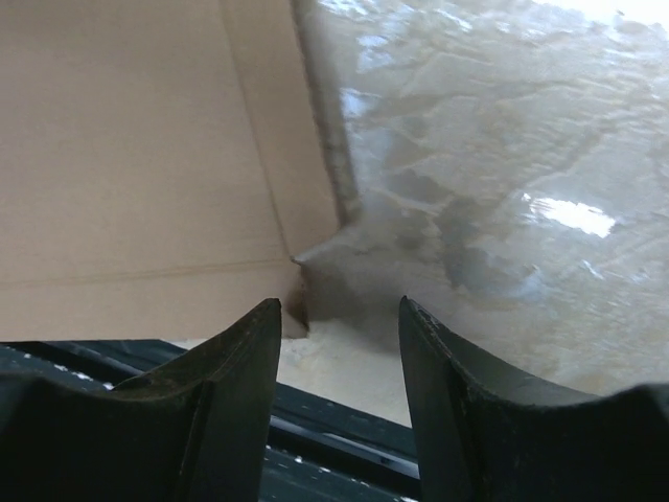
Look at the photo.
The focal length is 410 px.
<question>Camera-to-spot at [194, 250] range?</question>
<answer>That's 16.7 centimetres.</answer>
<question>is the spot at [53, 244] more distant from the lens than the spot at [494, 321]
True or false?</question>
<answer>True</answer>
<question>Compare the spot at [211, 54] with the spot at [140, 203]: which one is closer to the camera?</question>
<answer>The spot at [211, 54] is nearer the lens.</answer>
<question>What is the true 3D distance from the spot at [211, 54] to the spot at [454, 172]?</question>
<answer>About 8.6 centimetres apart.</answer>
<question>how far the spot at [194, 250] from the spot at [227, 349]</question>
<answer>roughly 8.3 centimetres</answer>
